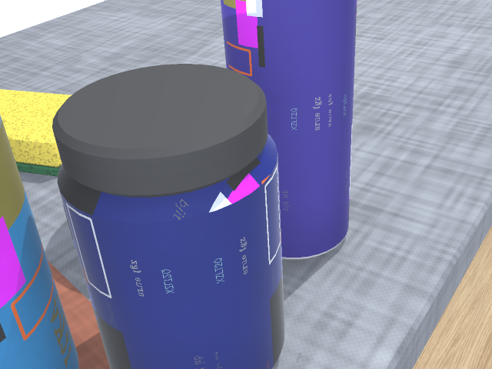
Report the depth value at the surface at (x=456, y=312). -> around 136.0cm
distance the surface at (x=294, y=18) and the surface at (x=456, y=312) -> around 130.1cm
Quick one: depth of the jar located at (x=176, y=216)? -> around 15.5cm
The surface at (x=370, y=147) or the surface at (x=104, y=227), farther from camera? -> the surface at (x=370, y=147)
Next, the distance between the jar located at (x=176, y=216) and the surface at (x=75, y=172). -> around 3.1cm
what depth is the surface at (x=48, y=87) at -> around 47.2cm
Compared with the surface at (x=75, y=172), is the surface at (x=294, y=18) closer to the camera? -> no
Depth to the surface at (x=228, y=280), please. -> around 17.2cm
